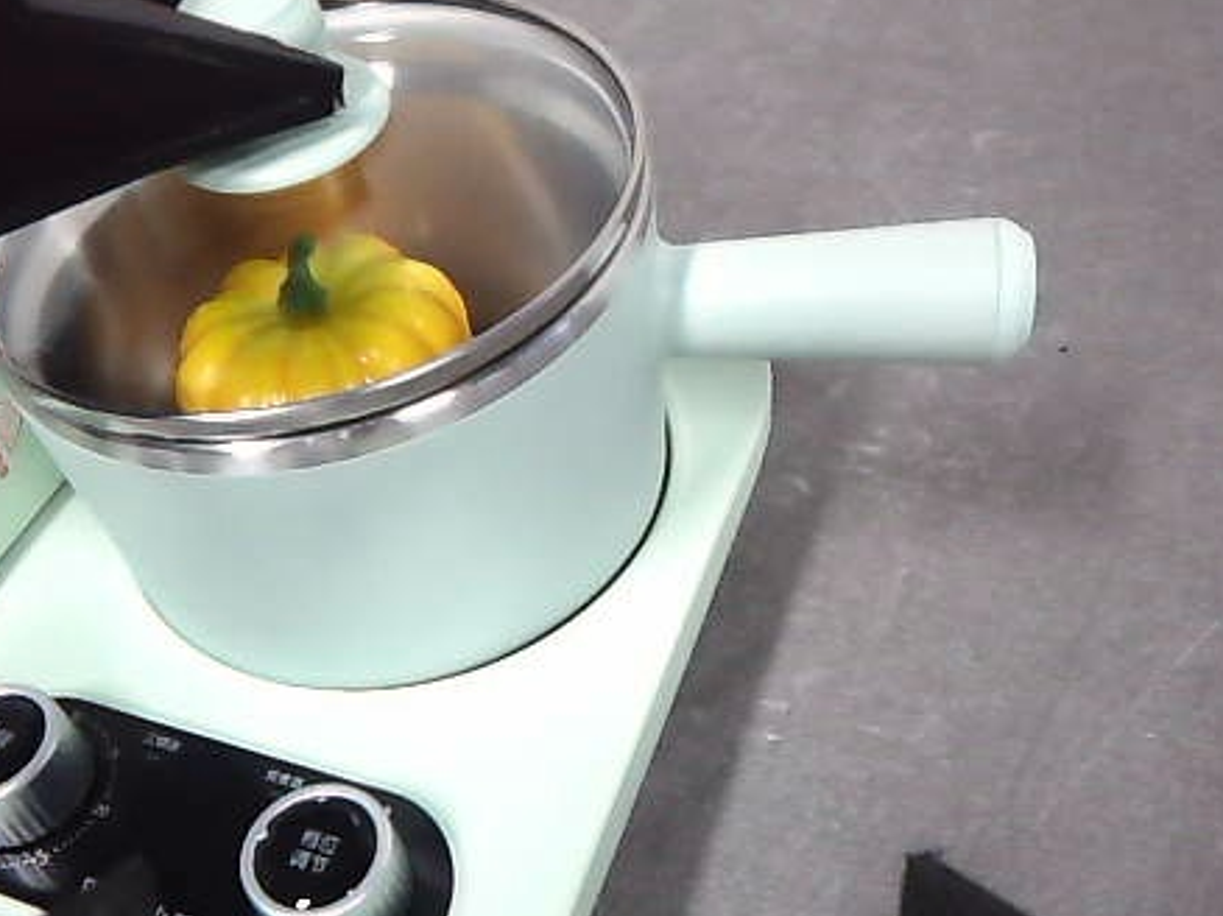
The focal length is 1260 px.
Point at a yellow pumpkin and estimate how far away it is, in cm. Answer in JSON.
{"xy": [336, 316], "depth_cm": 31.2}
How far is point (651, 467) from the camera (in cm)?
31.7
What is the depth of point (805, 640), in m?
0.37
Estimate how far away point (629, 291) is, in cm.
26.6
